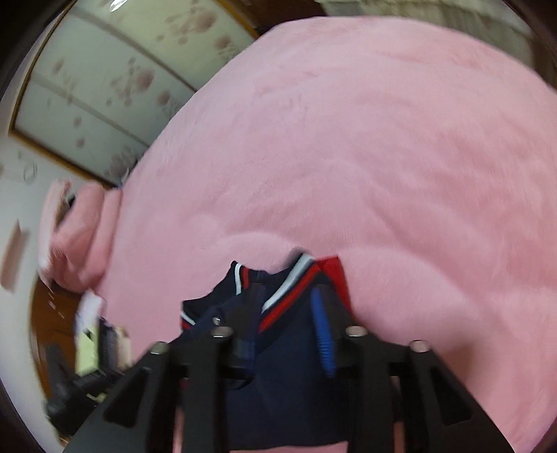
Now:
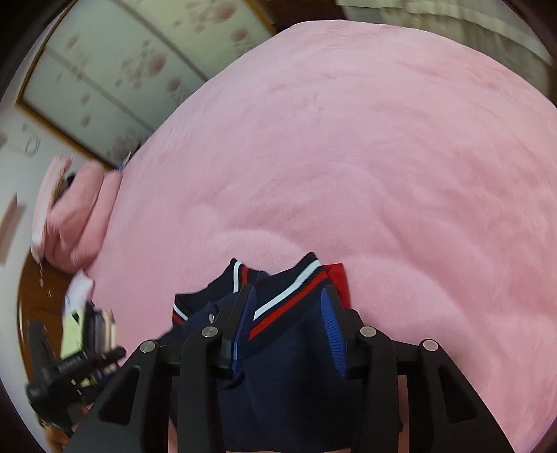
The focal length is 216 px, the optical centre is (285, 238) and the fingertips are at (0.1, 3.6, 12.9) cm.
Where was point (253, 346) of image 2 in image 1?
[259, 344]
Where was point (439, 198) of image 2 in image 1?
[428, 182]
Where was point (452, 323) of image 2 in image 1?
[452, 306]
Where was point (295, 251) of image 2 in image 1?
[293, 249]
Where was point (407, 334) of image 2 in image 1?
[406, 321]
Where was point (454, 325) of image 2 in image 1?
[455, 307]
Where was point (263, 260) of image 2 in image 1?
[263, 260]
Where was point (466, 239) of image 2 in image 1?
[458, 219]
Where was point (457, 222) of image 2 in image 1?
[448, 203]
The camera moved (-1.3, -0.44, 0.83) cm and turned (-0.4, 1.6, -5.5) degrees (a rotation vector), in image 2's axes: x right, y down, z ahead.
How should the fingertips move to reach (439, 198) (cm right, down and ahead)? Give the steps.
Match in image 1: (428, 182)
Lens distortion: too large to triangulate
Depth ≈ 20.9 cm
Right of the camera ≈ 18.7 cm
Down from the camera ≈ -4.8 cm
Offset = (right, down, depth) − fingertips = (18.7, -4.8, 20.9) − (0.1, 3.6, 12.9) = (18.6, -8.4, 8.0) cm
Between the fingers? no
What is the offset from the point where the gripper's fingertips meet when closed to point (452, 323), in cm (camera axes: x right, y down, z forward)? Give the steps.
Match in image 1: (452, 306)
Lens distortion: too large to triangulate
Depth ≈ 15.6 cm
Right of the camera ≈ 16.9 cm
Down from the camera ≈ 8.6 cm
Offset = (right, down, depth) − fingertips = (16.9, 8.6, 15.6) − (0.1, 3.6, 12.9) = (16.8, 5.0, 2.7) cm
Between the fingers? no
